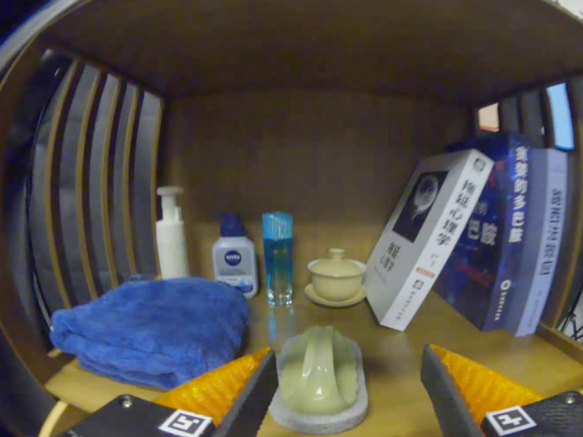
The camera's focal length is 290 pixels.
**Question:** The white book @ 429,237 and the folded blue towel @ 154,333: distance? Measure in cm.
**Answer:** ~28.4cm

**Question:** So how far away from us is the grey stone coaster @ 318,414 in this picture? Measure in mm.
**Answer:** ~144mm

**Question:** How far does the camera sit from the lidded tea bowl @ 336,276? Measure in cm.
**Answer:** ~35.1cm

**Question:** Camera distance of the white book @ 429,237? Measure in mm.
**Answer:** ~280mm

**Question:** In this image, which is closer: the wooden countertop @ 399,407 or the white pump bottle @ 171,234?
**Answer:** the wooden countertop

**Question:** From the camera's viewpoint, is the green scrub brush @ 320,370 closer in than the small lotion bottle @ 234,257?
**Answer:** yes

